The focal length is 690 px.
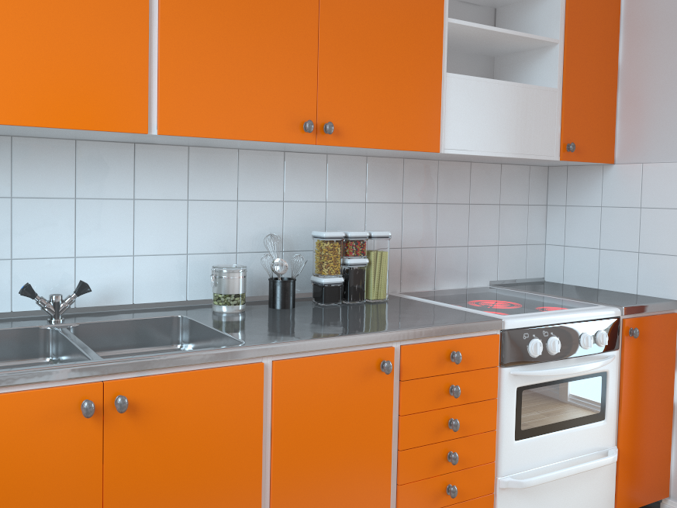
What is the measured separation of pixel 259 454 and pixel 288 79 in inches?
43.4

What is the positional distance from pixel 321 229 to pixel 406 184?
0.45 m

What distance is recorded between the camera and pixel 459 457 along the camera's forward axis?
2.20 meters

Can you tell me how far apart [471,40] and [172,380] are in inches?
72.5

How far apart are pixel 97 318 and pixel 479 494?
133 centimetres

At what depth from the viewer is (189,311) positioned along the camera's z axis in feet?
7.36

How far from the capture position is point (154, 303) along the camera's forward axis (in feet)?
7.54

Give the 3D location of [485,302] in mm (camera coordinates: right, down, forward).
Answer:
(551, 180, 2626)

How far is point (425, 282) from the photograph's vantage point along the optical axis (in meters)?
2.95

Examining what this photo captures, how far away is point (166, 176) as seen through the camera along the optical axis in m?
2.28

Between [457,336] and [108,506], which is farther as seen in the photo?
[457,336]

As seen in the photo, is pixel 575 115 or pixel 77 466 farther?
pixel 575 115

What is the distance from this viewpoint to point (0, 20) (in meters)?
1.65

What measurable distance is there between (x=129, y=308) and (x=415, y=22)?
53.9 inches

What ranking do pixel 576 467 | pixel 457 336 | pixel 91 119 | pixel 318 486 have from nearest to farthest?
pixel 91 119
pixel 318 486
pixel 457 336
pixel 576 467

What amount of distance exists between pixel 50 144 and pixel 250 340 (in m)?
0.90

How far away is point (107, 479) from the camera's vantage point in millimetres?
1583

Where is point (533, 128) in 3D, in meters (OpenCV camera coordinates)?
(0.77, -0.50, 2.73)

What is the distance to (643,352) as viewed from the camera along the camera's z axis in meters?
2.69

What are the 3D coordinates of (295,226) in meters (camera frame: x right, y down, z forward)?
(-0.16, -0.11, 2.57)

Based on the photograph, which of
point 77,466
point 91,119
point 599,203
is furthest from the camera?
point 599,203

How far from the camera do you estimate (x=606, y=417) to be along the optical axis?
2595mm

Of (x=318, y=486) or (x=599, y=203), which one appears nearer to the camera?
(x=318, y=486)
